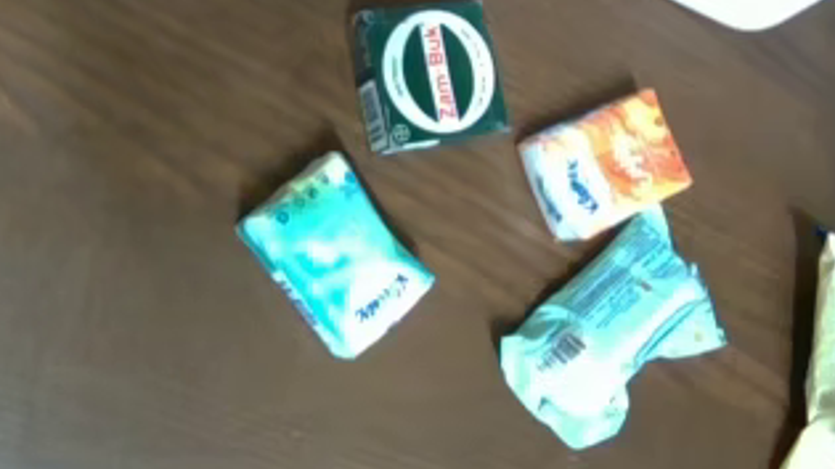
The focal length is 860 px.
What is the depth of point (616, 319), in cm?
39.9
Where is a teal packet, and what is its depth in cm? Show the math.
Pixel: (322, 242)
Edges: (284, 188), (391, 324)
Span in pixels = sqrt((391 - 284)^2 + (324 - 188)^2) = 173 px
Real span: about 7.3 cm
Distance from the camera = focal length * real span / span in pixels = 860 * 7.3 / 173 = 36.3 cm
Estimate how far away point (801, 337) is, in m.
0.486
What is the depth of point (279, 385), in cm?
37.8
